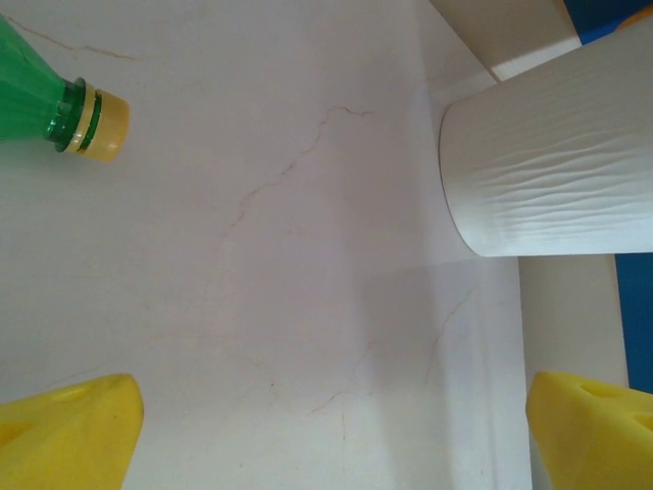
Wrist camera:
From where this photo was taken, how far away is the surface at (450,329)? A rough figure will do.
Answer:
46 centimetres.
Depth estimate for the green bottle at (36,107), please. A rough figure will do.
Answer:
15 centimetres.
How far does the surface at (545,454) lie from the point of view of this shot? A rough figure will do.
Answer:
9 centimetres.
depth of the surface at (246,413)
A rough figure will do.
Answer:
25 centimetres.
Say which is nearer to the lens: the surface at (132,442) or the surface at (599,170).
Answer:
The surface at (132,442).
